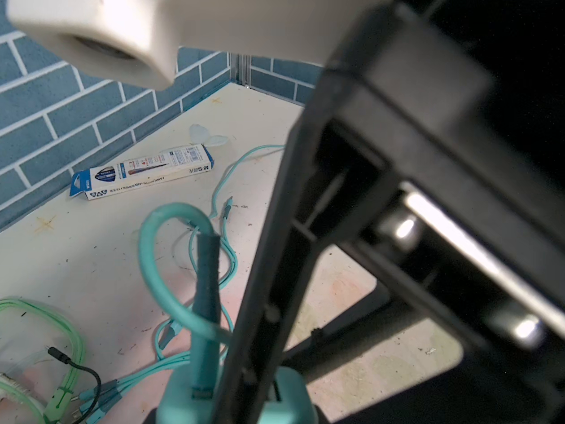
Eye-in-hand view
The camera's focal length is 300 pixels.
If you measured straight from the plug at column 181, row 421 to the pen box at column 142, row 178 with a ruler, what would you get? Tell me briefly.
Close to 40.3 cm.
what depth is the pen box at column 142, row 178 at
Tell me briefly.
41.2 cm from the camera.
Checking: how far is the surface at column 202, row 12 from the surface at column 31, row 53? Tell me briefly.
Best guess: 40.6 cm.
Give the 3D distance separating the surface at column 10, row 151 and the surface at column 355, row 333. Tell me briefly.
About 46.1 cm.
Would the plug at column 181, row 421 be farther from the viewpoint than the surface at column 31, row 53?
No.
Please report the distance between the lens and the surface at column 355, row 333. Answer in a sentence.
It's roughly 9.9 cm from the lens.
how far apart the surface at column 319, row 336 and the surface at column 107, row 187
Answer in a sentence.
They're about 39.3 cm apart.
